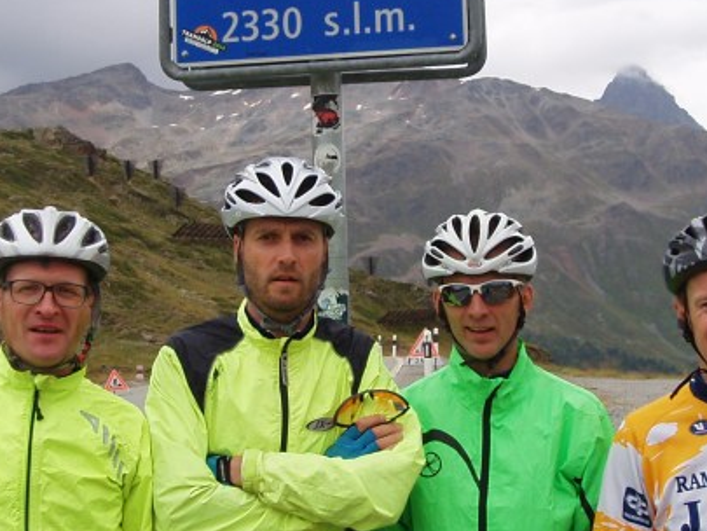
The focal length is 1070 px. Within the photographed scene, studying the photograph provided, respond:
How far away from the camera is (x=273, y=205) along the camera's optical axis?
342 centimetres

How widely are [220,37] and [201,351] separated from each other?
1.19 meters

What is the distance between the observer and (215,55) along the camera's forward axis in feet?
12.5

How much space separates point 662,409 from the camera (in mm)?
3103

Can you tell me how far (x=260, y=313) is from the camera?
334 cm

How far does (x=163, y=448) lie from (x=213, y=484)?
0.69 ft

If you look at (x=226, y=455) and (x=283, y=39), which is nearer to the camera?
(x=226, y=455)

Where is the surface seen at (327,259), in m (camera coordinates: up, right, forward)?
(0.02, -0.09, 3.56)

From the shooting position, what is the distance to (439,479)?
3329mm

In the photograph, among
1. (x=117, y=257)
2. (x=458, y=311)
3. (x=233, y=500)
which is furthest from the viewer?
(x=117, y=257)

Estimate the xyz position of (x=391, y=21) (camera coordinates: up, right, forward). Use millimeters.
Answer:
(857, 135, 3727)

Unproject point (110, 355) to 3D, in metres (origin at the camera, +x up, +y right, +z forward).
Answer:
(-3.68, -10.00, 44.33)

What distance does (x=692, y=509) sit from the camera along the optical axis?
2.97 metres

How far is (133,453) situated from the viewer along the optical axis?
319 centimetres

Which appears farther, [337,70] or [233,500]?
[337,70]

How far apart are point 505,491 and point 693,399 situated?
0.63 m

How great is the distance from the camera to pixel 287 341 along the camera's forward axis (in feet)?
10.9

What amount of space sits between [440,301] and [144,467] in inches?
45.6

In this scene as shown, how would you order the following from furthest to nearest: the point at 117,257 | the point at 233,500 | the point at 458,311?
the point at 117,257 → the point at 458,311 → the point at 233,500

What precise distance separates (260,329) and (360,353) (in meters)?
0.32

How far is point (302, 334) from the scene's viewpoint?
3347 mm

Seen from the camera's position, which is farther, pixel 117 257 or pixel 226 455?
pixel 117 257

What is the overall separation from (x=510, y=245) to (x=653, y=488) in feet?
3.13
